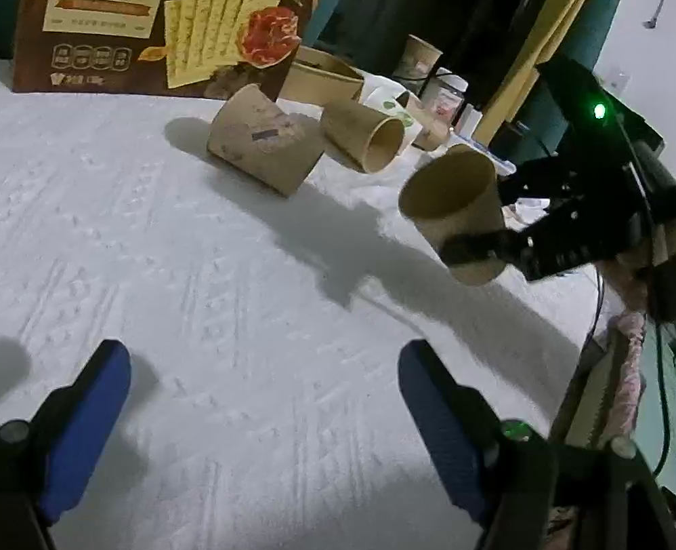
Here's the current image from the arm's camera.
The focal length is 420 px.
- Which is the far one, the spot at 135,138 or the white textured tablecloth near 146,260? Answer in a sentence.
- That's the spot at 135,138.
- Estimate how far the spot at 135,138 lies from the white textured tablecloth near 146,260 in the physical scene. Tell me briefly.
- roughly 14.9 cm
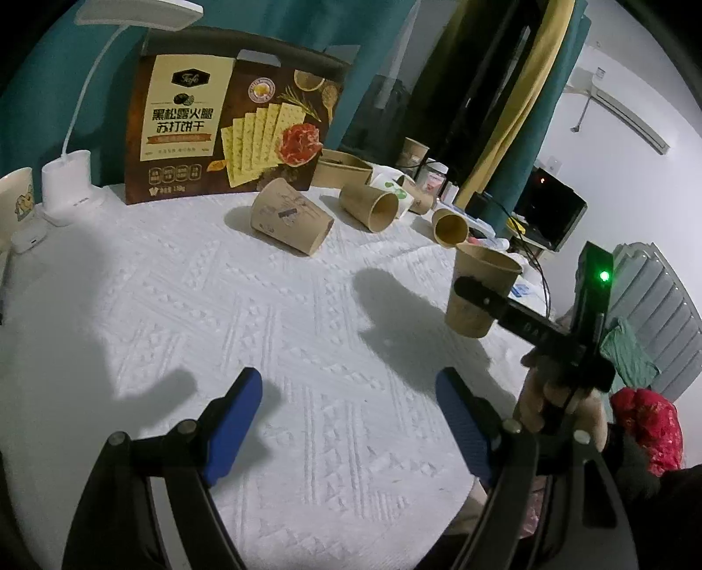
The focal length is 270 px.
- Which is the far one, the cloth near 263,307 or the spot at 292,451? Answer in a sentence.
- That's the cloth near 263,307.
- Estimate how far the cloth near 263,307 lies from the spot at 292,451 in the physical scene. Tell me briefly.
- roughly 13.2 cm
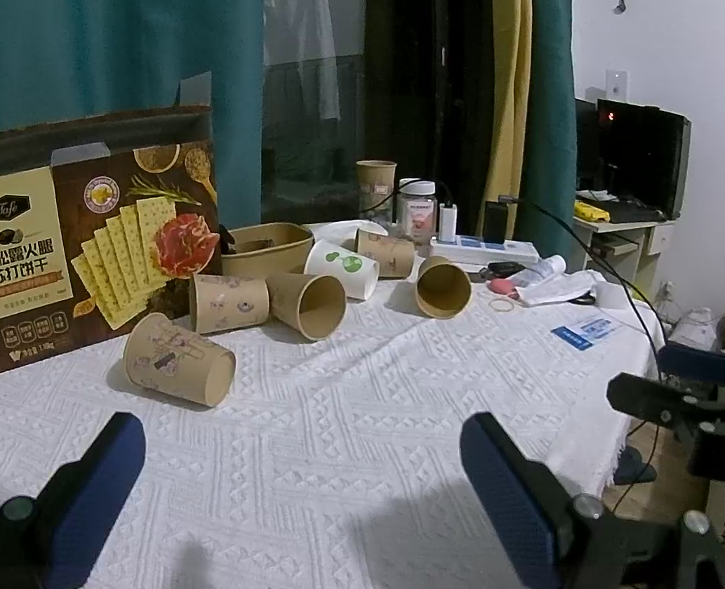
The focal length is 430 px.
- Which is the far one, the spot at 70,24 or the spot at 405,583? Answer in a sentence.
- That's the spot at 70,24.
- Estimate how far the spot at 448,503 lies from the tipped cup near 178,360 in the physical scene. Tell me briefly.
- roughly 24.5 cm
